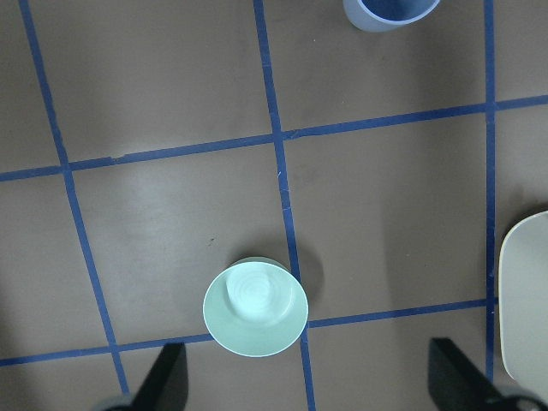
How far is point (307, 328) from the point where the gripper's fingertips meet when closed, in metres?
0.361

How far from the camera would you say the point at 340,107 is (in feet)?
1.435

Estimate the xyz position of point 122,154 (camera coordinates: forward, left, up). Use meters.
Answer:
(0.451, 0.173, 0.058)

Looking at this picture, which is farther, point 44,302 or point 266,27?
point 44,302

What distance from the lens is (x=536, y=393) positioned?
1.710 feet

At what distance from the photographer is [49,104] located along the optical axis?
1.433ft

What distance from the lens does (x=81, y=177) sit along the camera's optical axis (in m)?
0.457

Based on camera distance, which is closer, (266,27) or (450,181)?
(266,27)

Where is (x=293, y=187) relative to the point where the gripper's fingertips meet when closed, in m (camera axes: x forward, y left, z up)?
(0.300, -0.008, 0.078)

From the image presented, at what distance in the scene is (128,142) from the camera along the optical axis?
0.447 metres

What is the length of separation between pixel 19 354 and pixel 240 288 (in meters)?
0.307

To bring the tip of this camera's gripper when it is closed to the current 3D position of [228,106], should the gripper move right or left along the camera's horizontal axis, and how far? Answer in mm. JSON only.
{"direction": "left", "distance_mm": 64}

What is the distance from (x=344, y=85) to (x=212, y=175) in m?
0.177

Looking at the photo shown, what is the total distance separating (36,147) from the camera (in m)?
0.449

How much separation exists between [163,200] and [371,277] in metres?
0.266

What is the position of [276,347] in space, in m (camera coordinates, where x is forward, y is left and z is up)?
(0.467, 0.000, -0.166)

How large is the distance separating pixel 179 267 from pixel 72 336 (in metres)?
0.172

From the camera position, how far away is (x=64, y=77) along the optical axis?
43.0 centimetres

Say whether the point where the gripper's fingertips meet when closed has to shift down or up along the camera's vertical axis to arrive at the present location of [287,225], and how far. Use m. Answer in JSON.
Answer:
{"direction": "up", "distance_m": 0.034}

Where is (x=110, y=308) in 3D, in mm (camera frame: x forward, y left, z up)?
(500, 207, -129)

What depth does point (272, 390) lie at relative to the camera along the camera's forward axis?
52.9 cm

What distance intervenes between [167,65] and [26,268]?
0.302m

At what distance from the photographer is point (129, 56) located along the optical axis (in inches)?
16.71

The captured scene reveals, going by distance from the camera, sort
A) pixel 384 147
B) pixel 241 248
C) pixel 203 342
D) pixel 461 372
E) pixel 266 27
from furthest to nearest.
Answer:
1. pixel 203 342
2. pixel 241 248
3. pixel 384 147
4. pixel 266 27
5. pixel 461 372

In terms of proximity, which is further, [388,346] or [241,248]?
[388,346]

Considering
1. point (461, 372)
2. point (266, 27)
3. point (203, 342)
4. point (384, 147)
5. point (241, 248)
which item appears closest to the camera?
point (461, 372)

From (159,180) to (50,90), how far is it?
0.151 metres
